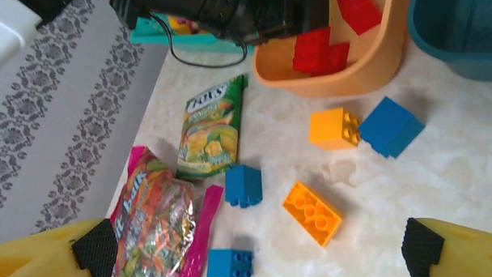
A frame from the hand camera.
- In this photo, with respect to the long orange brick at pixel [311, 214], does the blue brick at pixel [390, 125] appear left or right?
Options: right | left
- right
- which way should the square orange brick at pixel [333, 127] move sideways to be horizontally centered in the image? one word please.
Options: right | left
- left
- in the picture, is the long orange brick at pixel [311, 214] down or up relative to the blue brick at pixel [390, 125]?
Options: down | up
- down
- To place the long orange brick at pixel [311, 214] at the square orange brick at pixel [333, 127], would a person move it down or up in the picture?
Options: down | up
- up
